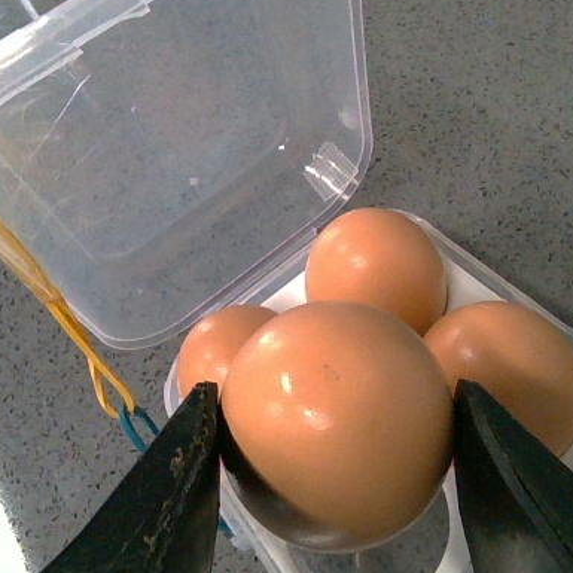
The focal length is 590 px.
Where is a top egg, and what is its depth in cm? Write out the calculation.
Pixel: (374, 259)
Opposite edges: (312, 244), (446, 285)
Apparent span = sqrt((446 - 312)^2 + (285 - 244)^2) = 140 px
True span ≈ 3.7 cm
Distance = focal length * true span / apparent span = 590 * 3.7 / 140 = 15.6 cm
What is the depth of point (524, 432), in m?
0.084
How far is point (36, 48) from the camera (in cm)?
11.0
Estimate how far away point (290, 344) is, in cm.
9.2
